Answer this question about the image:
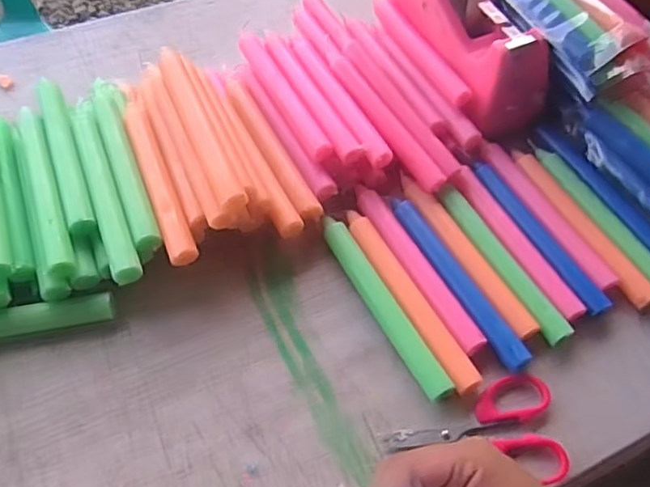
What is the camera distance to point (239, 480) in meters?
0.39

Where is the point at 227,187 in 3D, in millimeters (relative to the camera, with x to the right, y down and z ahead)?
(-68, -39, 429)

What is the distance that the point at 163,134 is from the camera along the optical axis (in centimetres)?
48.5

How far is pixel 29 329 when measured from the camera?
1.430 feet

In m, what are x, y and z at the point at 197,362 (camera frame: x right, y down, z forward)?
(-0.088, 0.082, 0.435)

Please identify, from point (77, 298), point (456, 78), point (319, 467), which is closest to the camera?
point (319, 467)

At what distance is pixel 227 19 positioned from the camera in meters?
0.64

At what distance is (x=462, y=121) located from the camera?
0.52 metres

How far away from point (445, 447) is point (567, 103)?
1.109 ft

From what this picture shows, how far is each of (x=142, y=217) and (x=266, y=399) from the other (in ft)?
0.51

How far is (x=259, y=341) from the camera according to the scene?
1.459ft

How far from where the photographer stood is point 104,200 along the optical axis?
1.493ft

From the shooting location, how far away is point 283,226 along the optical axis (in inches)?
18.01

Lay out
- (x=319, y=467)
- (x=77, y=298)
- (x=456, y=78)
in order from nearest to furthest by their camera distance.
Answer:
(x=319, y=467) → (x=77, y=298) → (x=456, y=78)

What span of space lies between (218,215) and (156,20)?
31.3cm

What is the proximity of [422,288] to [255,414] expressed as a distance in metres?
0.15

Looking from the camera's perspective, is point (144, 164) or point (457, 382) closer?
point (457, 382)

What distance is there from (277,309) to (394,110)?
0.19m

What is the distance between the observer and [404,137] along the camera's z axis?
49.5cm

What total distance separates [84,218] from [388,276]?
0.22 m

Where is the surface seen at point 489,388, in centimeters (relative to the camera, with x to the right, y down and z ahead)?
(11.1, 9.8, 41.3)

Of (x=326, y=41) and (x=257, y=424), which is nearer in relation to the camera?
(x=257, y=424)
